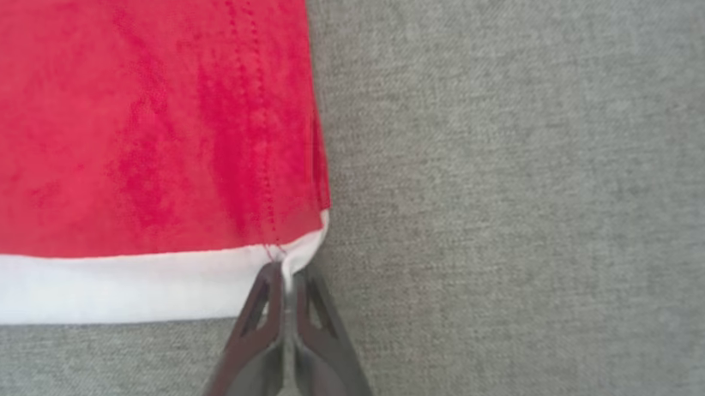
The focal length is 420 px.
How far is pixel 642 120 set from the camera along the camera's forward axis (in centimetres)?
10.0

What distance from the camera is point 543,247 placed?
0.10m

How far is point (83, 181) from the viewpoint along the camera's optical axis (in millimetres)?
94

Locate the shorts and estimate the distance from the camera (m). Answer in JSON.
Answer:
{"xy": [11, 93], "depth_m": 0.097}

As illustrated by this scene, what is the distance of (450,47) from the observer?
0.335ft

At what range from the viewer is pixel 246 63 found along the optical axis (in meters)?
0.10

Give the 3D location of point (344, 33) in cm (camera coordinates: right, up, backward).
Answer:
(-0.2, 3.9, -10.2)

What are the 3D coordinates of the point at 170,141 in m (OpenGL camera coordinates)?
(-0.043, 0.013, -0.096)

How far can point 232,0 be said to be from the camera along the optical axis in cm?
9.7

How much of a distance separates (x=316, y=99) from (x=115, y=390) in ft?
0.28

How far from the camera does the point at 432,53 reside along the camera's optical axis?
0.10 metres

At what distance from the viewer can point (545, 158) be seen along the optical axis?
9.9cm

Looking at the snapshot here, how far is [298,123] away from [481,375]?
0.229 feet

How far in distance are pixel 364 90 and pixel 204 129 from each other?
3.8cm

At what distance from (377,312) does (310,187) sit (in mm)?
33
